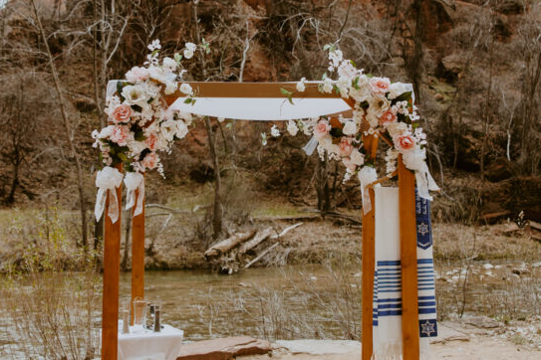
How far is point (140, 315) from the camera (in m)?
5.49
